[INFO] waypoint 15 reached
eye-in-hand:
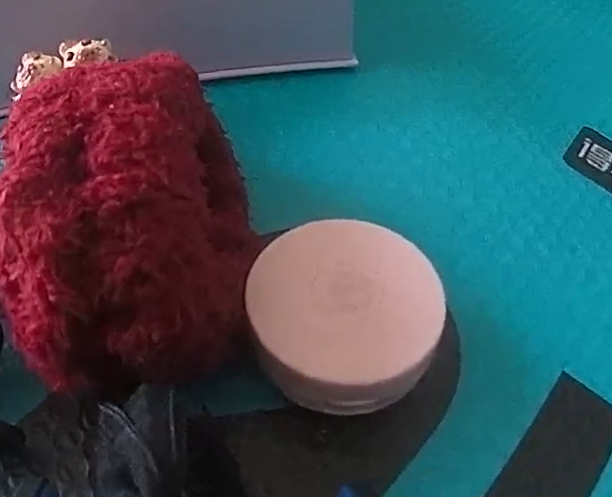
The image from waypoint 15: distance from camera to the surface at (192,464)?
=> 0.105 metres
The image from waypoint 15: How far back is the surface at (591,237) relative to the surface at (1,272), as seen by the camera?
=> 0.078 metres
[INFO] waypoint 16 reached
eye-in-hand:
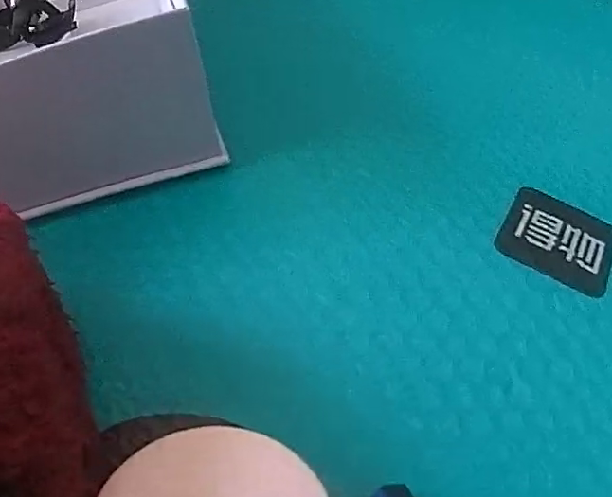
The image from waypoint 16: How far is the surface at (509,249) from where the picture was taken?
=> 0.176 metres
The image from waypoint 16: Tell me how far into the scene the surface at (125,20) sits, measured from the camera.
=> 0.319 metres
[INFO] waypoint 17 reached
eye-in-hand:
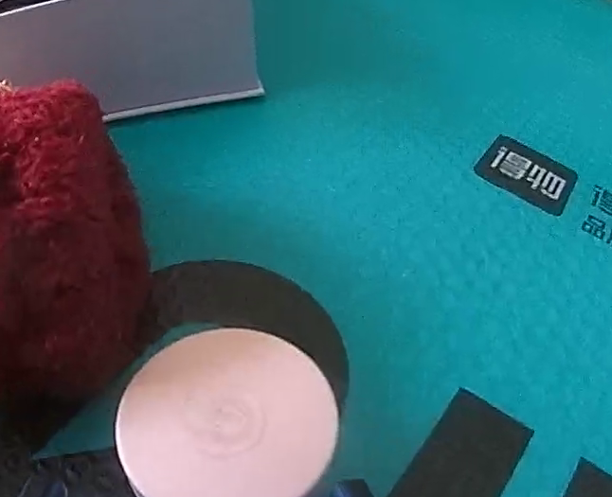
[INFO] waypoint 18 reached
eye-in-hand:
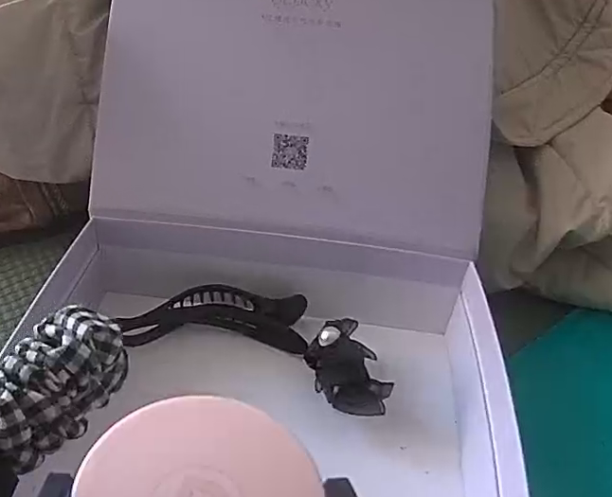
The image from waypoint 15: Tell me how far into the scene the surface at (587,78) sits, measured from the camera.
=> 0.266 metres
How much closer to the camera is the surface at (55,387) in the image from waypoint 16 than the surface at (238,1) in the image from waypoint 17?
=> 0.108 metres
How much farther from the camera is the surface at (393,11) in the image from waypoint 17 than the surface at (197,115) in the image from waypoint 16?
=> 0.145 metres
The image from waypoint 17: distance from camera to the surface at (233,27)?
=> 0.225 metres
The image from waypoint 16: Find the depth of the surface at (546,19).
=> 0.303 metres
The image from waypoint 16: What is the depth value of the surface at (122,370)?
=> 0.149 metres
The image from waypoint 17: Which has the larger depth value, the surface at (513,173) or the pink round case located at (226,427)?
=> the surface at (513,173)
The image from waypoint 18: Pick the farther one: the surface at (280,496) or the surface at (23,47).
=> the surface at (23,47)
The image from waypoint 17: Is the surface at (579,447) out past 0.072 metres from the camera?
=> yep
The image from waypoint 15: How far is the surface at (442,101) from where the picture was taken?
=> 0.238 metres
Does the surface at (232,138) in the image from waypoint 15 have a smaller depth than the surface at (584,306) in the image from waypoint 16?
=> nope
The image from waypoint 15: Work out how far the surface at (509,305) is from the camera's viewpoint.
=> 0.169 metres
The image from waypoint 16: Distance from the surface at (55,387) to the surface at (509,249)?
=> 0.137 metres
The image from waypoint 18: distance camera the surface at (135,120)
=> 0.319 metres
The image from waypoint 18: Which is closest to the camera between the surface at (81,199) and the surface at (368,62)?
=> the surface at (368,62)
